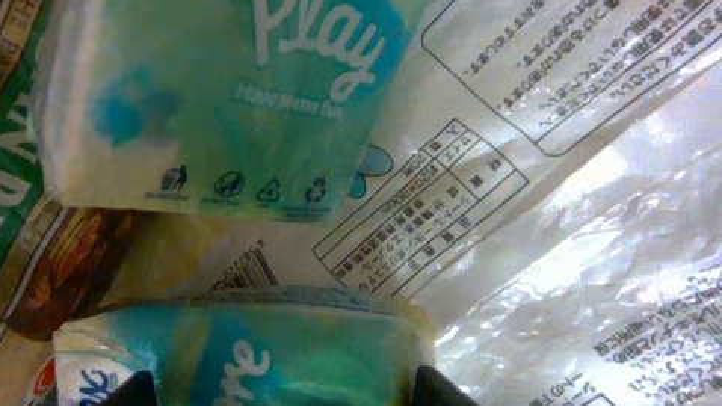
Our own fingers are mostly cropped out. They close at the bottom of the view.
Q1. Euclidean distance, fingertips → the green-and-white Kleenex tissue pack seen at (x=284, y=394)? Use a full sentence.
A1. The gap between the jaw tips and the green-and-white Kleenex tissue pack seen at (x=284, y=394) is about 0.015 m.

